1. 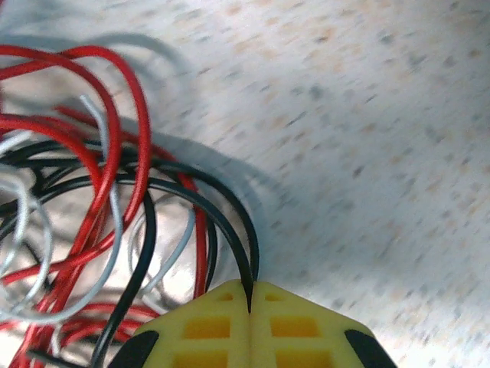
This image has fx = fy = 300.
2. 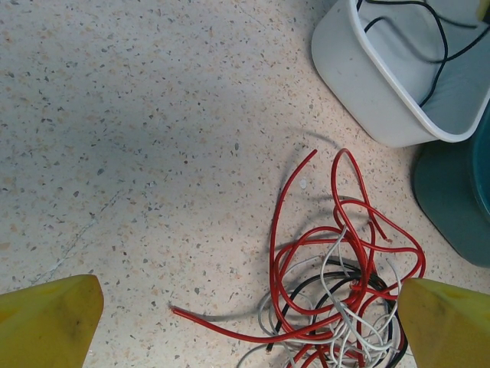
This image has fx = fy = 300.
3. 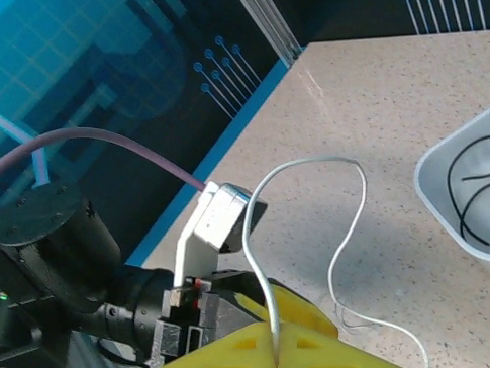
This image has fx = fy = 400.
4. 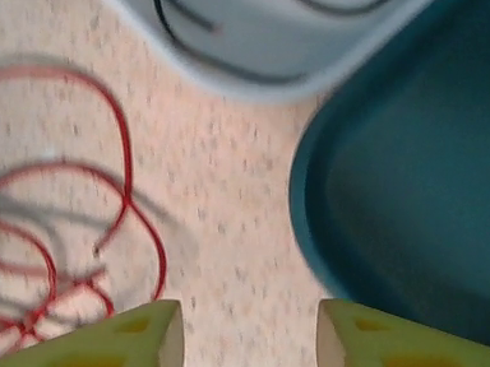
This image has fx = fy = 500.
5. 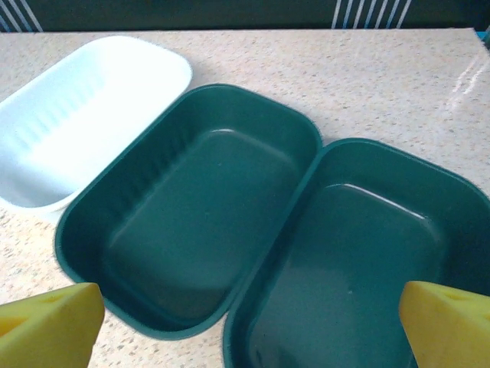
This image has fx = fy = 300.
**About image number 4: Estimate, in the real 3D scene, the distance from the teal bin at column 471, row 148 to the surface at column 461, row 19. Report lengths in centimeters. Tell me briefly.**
Somewhere around 6.1 cm.

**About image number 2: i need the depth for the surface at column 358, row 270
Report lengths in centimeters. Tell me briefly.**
Looks like 24.4 cm.

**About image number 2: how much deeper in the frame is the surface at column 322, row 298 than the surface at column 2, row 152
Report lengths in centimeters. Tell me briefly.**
by 6.3 cm

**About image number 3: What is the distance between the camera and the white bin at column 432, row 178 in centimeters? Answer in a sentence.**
I'd say 41.9 cm.

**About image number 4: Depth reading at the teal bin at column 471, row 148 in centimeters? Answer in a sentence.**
It's about 23.4 cm away.

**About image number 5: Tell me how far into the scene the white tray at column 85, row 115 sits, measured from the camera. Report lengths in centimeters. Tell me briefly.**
Around 39.4 cm.

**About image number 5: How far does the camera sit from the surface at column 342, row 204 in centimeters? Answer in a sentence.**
That's 31.9 cm.

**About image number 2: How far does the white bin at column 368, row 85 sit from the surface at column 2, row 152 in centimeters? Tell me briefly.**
Roughly 24.8 cm in a straight line.

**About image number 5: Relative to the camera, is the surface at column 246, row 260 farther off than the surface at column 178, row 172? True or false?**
False

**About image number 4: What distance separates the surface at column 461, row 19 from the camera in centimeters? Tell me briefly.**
Somewhere near 22.9 cm.

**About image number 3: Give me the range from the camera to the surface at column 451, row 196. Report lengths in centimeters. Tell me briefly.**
41.9 cm from the camera.

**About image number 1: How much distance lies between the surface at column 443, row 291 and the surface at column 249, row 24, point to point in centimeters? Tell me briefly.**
Roughly 11.2 cm.

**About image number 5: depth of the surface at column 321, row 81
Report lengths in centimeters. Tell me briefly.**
About 43.1 cm.

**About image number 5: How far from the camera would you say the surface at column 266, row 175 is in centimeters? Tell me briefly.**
Estimated at 34.3 cm.

